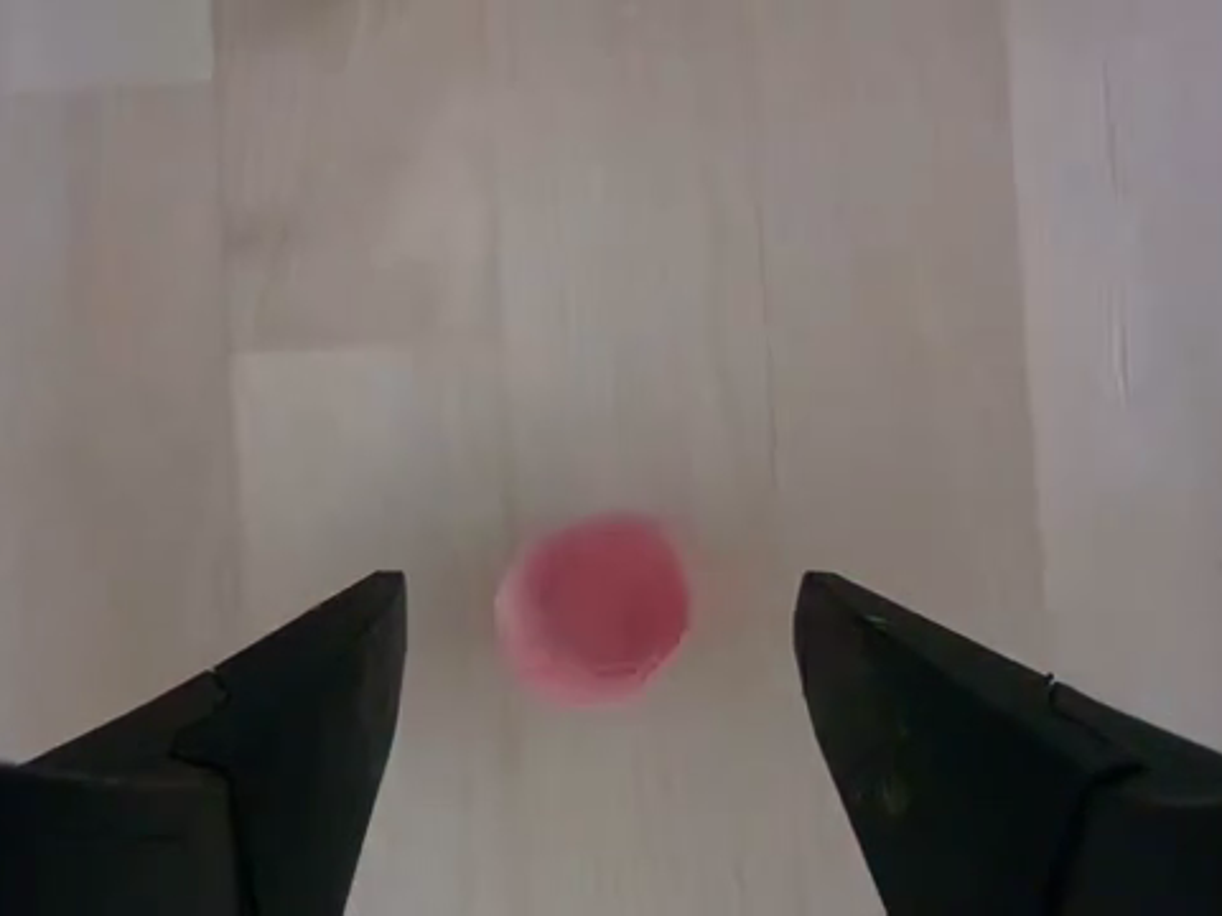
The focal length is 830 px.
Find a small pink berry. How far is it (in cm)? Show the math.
Position in the image: (594, 604)
Edges: (502, 641), (685, 580)
Apparent size = √((685 − 502)² + (641 − 580)²) = 193 px
Actual size ≈ 3.4 cm
Distance from the camera = focal length × actual size / apparent size = 830 × 3.4 / 193 = 14.6 cm
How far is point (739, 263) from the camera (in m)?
0.15
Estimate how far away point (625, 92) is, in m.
0.15
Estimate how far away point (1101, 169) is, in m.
0.15
